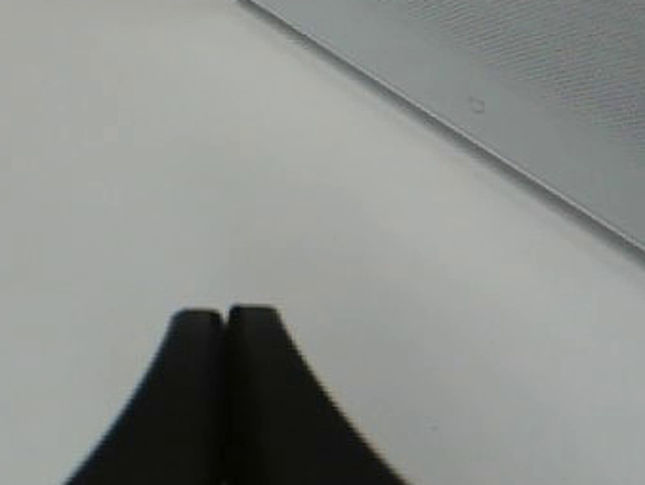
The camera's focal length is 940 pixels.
Operator: Where along the depth axis is the spot at 619,2, counting from the camera? Give it in cm.
Robot: 33.1 centimetres
Operator: Let me know the depth of the spot at 602,115. Give it in cm.
Robot: 37.7 centimetres
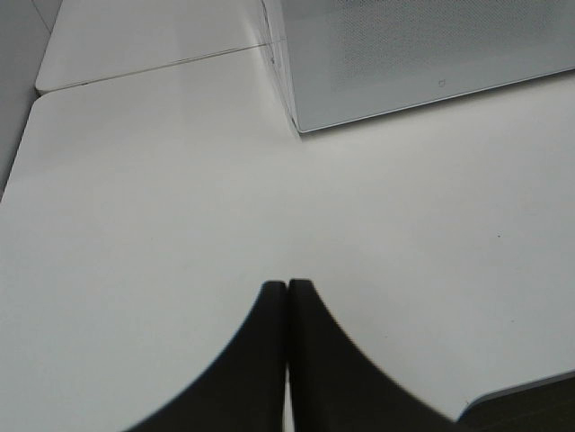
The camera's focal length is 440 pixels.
Operator: Where along the depth axis is the spot at 418,35, counting from the camera? Give it in cm.
Robot: 47.1 centimetres
Operator: Let me know the depth of the spot at 250,98. Give it in cm.
Robot: 62.2 centimetres
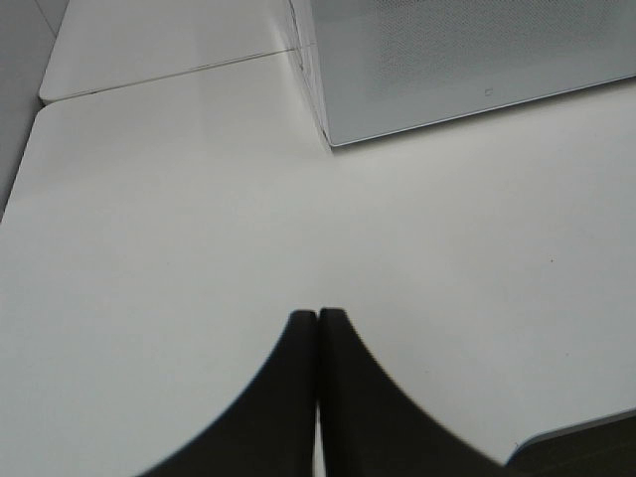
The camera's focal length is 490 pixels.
Operator: Where along the depth axis is the spot at 290,42, counting from the camera? Give it in cm.
Robot: 70.1 centimetres
Operator: Let me know the depth of the spot at 197,269. Give it in cm.
Robot: 46.7 centimetres
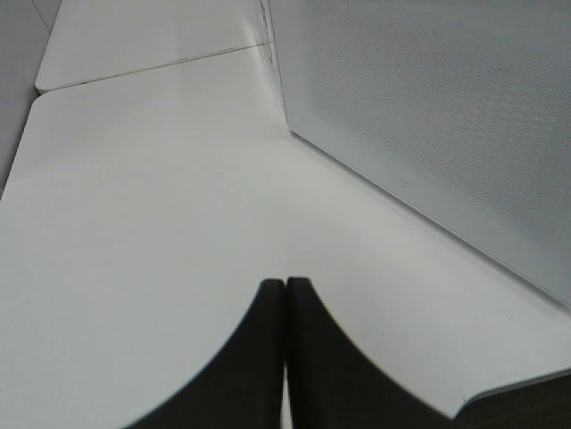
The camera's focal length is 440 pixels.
Operator: Where along the depth axis is the spot at 520,48, counting from the camera? Give it in cm.
Robot: 25.8 centimetres
Operator: Let me know the depth of the spot at 335,129. Give it in cm.
Robot: 46.9 centimetres
